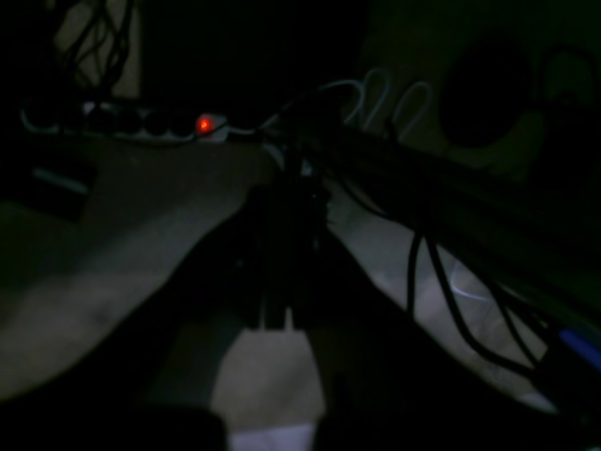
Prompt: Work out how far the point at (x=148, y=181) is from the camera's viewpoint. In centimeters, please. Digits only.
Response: 53.2

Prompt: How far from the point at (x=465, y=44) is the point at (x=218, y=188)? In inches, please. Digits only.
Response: 20.1

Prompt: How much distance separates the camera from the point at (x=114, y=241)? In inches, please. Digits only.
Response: 21.5

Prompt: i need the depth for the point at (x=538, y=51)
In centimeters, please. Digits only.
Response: 68.8

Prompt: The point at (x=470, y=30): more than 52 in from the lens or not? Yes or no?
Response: no

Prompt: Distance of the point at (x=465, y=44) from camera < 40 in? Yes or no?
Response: yes

